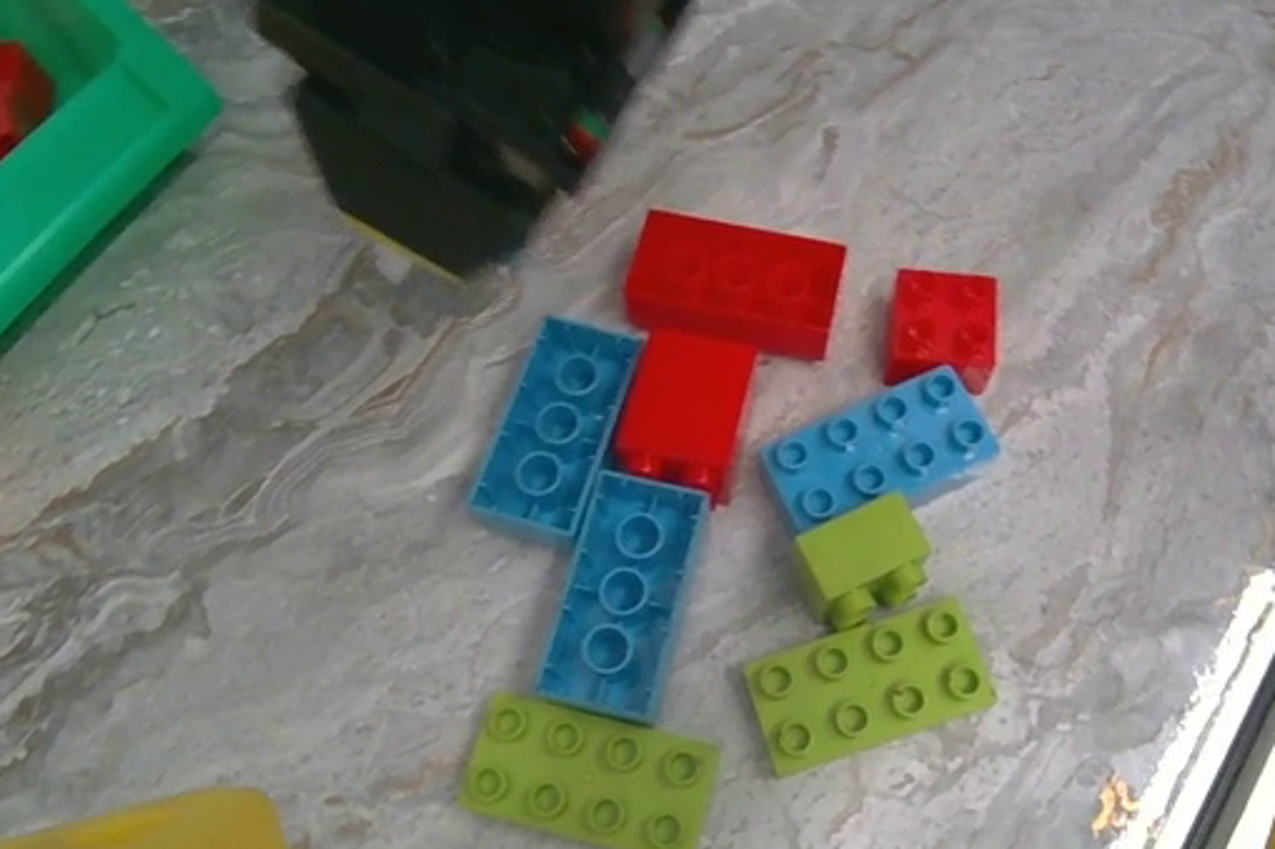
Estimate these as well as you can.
Operator: From the viewpoint of someone standing in front of the camera but facing toward the lens, on which side, left or right, does the six-stud blue brick located at (637,549) sit relative to the small lime brick located at (860,562)?
Robot: Right
Operator: If this photo were printed on clear film and viewed from the back, would the six-stud blue brick located at (637,549) be on the left or right of the small lime brick located at (860,562)?
Robot: Right
